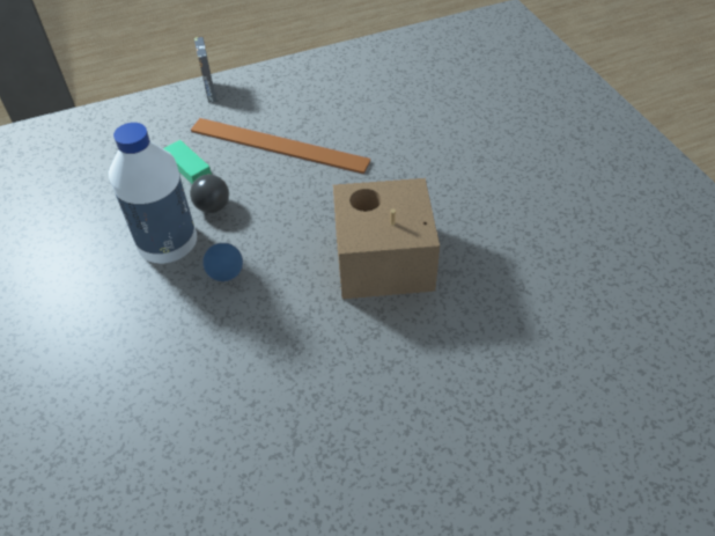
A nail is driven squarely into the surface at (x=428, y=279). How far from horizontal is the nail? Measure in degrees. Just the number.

0

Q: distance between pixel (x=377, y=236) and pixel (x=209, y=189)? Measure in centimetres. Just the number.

20.7

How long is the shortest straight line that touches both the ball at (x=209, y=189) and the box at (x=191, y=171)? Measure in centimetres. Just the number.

2.1

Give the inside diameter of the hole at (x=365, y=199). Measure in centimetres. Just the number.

3.2

